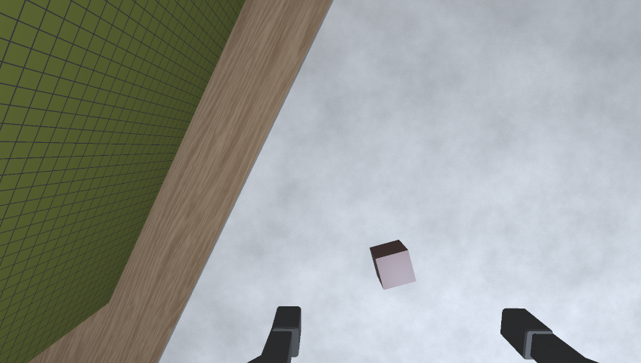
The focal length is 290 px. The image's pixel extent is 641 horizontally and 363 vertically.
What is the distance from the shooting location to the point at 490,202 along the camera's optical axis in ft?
0.972

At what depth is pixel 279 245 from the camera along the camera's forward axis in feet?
0.982

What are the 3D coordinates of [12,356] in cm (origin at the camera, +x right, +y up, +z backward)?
(-68.2, -38.7, -65.1)

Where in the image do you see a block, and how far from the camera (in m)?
(392, 264), 0.270 m

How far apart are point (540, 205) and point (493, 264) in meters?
0.075

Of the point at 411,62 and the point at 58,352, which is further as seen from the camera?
the point at 58,352

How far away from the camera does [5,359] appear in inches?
24.99

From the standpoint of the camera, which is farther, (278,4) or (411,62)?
(278,4)

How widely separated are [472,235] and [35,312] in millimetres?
895

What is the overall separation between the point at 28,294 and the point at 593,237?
37.32 inches

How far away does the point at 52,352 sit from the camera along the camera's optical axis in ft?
3.326

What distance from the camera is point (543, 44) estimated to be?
0.918 feet

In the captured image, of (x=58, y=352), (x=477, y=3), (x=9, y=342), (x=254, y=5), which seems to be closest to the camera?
(x=477, y=3)

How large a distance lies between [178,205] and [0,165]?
0.547 meters

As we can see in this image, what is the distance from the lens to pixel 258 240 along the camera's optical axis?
0.979 ft

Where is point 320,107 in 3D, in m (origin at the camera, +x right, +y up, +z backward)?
(0.000, 0.071, -0.284)

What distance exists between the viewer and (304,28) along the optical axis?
90.3 cm

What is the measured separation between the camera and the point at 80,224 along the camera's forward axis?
2.157ft
